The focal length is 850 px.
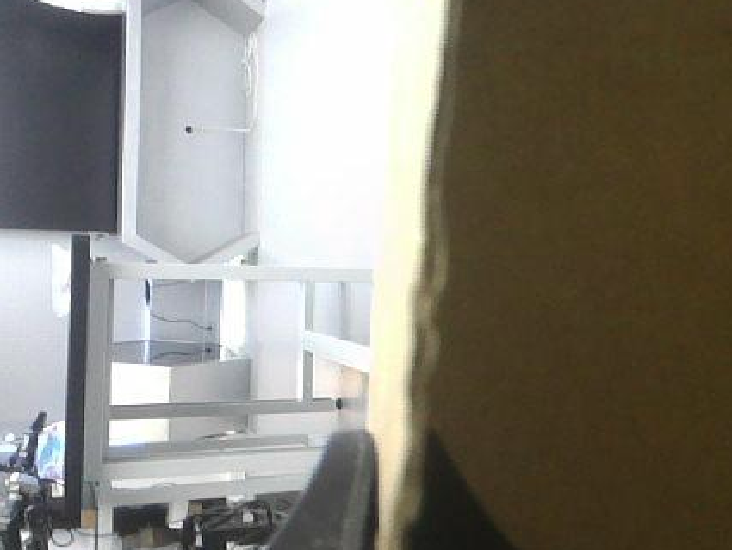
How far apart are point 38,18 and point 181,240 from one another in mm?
1467

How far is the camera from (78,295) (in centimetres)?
234.4

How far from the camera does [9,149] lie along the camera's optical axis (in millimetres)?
4773

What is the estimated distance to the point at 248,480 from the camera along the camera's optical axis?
299.2 cm

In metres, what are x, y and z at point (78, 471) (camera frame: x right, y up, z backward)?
(-0.819, -0.561, -2.460)

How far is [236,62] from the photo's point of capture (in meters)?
5.212

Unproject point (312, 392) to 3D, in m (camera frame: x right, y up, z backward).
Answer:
(-0.241, -0.531, -3.857)

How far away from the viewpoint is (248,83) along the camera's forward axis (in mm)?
5234

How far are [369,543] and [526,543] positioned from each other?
0.094ft

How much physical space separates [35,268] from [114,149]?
2.604 feet

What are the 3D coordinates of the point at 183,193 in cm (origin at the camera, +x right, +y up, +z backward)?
(-110.6, 49.2, -518.1)

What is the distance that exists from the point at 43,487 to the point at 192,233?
275.0 centimetres

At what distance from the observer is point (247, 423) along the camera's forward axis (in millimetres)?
3728

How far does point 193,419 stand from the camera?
12.111ft

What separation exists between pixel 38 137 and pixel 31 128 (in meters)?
0.059

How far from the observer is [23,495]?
8.559 feet

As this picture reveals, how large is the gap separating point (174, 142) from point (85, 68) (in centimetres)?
64.6

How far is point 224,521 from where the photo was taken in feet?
10.538
